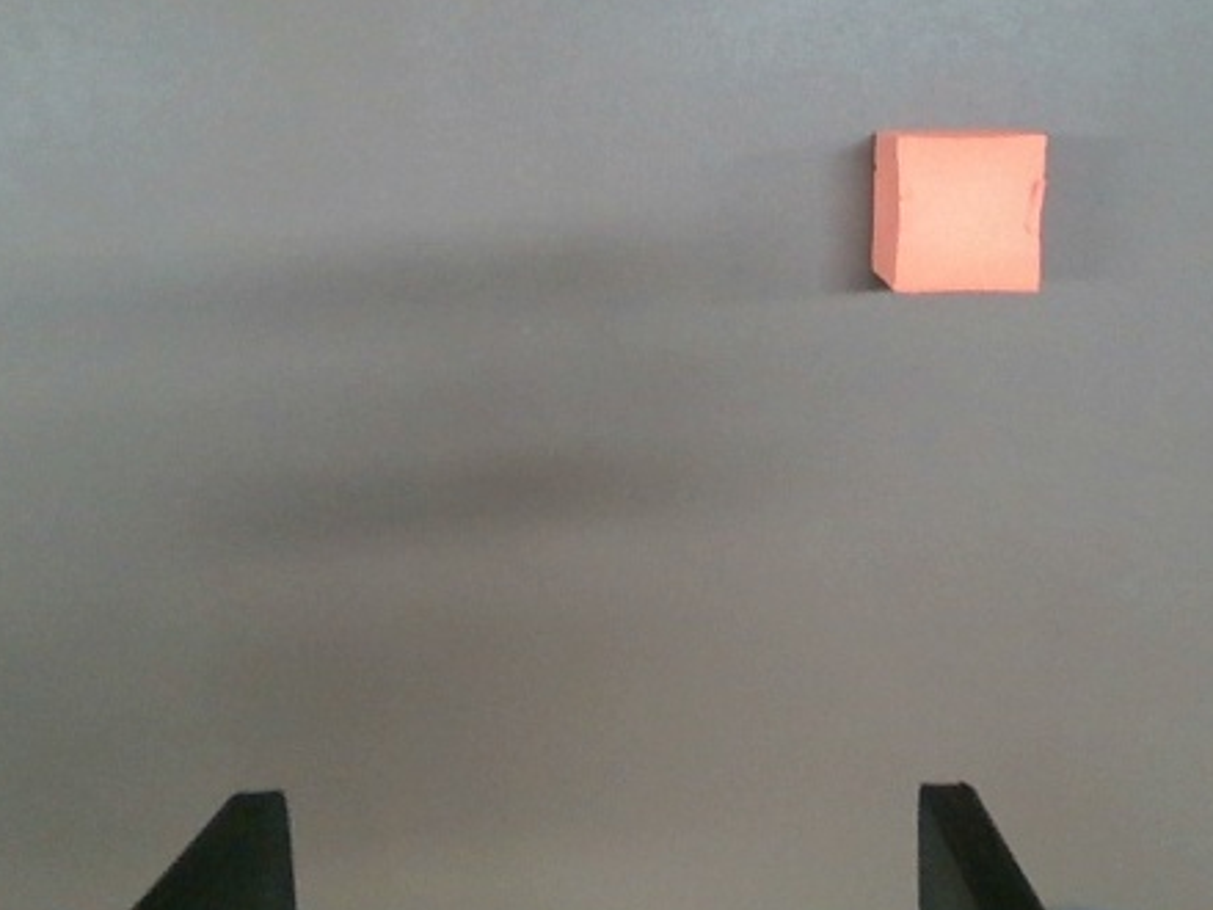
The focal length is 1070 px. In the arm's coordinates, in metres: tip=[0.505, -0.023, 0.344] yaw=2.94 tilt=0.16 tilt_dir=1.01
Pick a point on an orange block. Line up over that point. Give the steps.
Orange block: at (955, 191)
Going straight down, the gripper lands at: (688, 345)
Gap right in the image ≈ 0.110 m
Gap up in the image ≈ 0.071 m
Image right, in the arm's axes = (cos(yaw), sin(yaw)) = (cos(2.94), sin(2.94)) = (-0.980, 0.200)
Image up, in the arm's axes = (-sin(yaw), cos(yaw)) = (-0.200, -0.980)
Move = gap right × image right + gap up × image up = 0.110 × (-0.980, 0.200) + 0.071 × (-0.200, -0.980) = (-0.122, -0.048) m
Target = tip + move = (0.505, -0.023) + (-0.122, -0.048) = (0.383, -0.071) m
Length of the move = √((-0.122)² + (-0.048)²) = 0.131 m
Already lined up (within 0.02 m)? 0.131 ≥ 0.02, so no
